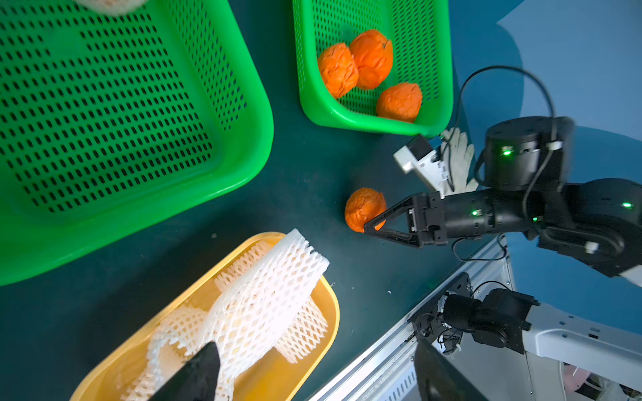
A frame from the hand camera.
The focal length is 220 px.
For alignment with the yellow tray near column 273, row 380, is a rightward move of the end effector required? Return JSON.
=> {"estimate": false}
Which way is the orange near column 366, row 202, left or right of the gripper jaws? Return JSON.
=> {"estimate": "right"}
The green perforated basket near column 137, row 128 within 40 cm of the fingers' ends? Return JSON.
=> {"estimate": true}
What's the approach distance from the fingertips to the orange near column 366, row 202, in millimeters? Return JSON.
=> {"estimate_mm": 246}
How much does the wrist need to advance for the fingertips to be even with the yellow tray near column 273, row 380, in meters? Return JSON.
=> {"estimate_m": 0.105}
